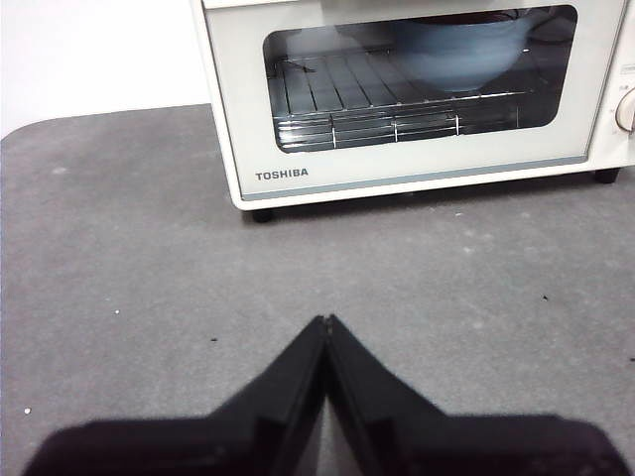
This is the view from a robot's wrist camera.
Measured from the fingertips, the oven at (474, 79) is 0.277 metres away.
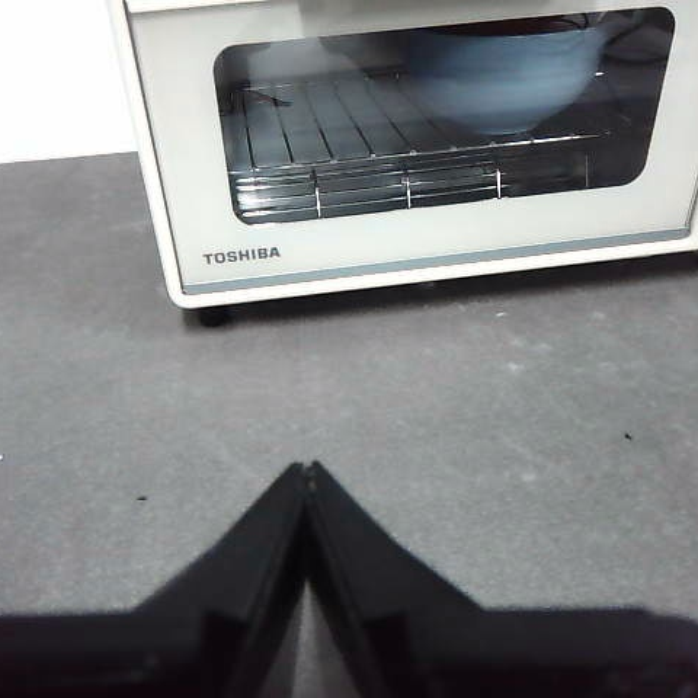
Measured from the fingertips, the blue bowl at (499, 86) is 0.271 metres away.
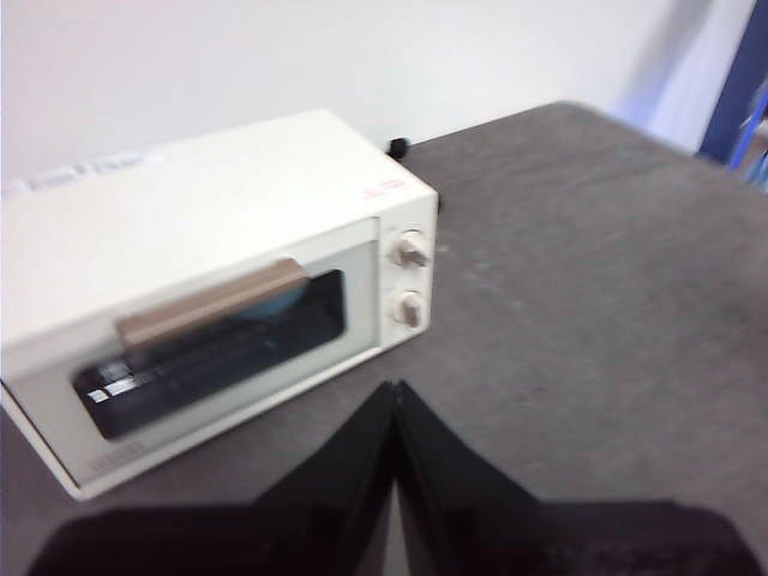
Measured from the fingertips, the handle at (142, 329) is 0.296 metres away.
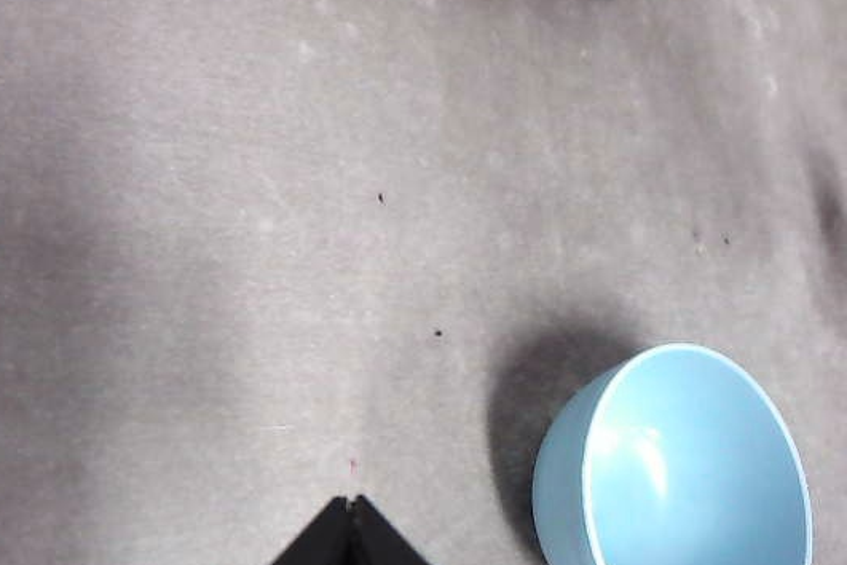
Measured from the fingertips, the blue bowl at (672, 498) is 0.245 metres away.
